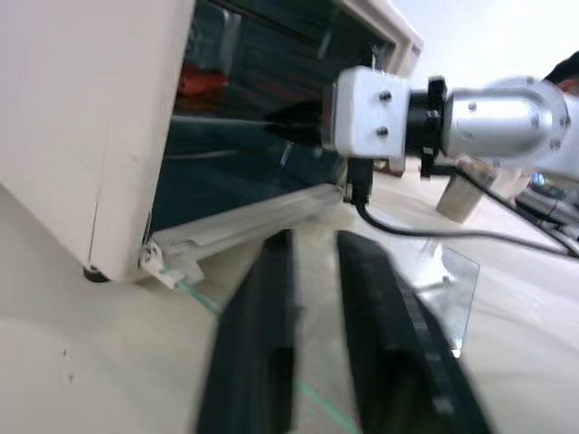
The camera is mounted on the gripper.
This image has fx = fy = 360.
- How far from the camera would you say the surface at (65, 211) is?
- 18.7 cm, roughly.
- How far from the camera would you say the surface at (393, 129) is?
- 23.8 cm, roughly.
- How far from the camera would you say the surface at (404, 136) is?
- 24.4 cm, roughly.
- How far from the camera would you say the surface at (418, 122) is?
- 24.0 cm, roughly.
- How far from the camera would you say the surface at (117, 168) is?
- 15.7 cm, roughly.
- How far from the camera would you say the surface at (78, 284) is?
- 19.3 cm, roughly.
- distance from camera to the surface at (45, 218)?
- Around 20.0 cm.
